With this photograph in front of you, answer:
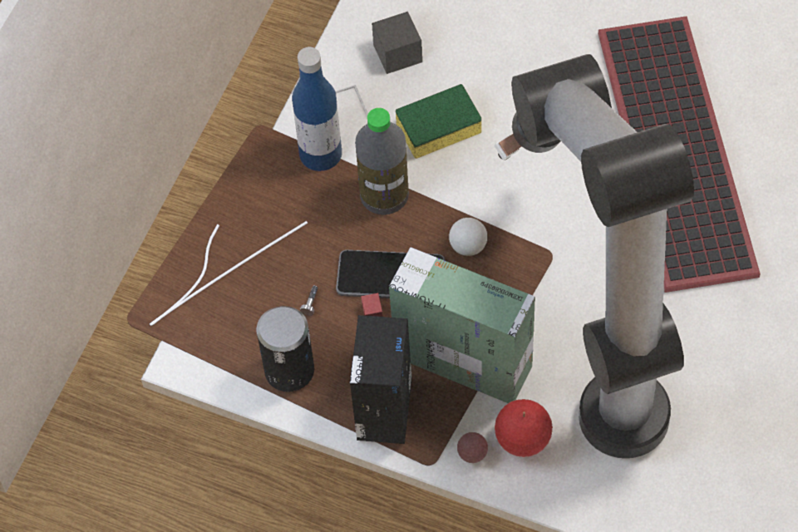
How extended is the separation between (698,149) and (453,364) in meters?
0.488

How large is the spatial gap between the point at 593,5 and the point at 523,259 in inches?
17.36

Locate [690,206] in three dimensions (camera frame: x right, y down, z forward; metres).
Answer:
(0.396, -0.081, 2.924)

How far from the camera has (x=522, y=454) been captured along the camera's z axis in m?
2.730

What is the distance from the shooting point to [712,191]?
115.54 inches

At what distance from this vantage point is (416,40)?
3.032 m

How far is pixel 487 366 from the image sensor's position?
273.8 centimetres

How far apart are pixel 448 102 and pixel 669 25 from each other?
0.347 metres

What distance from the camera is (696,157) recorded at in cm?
296.3

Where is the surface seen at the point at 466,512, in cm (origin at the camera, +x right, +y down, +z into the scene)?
(10.7, 39.0, 340.5)

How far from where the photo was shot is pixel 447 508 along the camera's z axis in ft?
11.186

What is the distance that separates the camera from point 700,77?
9.951 ft

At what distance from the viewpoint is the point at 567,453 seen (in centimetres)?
276.5

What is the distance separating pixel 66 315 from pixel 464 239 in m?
0.854

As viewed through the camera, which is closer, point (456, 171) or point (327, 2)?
point (456, 171)

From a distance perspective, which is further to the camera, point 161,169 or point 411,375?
point 161,169

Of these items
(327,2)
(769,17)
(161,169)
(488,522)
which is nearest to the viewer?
(769,17)
